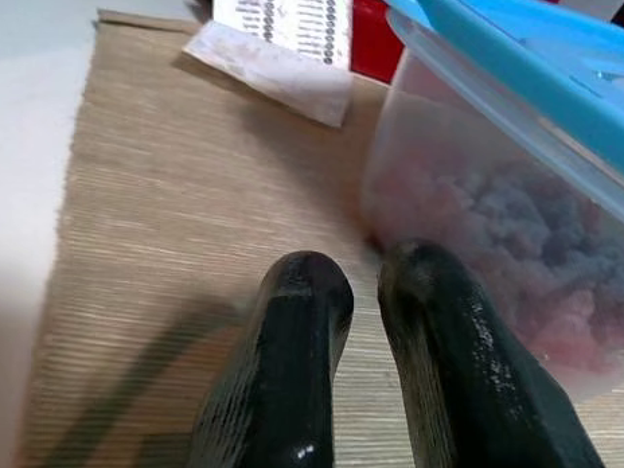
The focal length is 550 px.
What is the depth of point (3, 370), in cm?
12.3
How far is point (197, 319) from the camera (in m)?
0.152
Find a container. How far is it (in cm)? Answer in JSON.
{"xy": [548, 145], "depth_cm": 13.2}
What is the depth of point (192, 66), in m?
0.257
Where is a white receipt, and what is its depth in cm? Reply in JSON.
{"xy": [293, 8], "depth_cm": 28.2}
